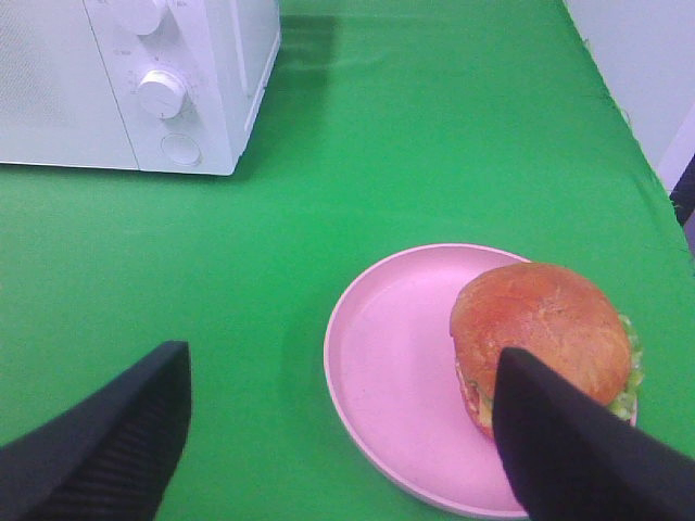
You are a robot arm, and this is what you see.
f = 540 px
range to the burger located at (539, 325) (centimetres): 30
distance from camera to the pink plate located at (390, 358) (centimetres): 40
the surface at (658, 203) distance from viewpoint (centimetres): 54
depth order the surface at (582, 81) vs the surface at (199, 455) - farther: surface at (582, 81)
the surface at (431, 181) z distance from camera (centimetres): 56
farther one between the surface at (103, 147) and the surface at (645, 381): surface at (103, 147)
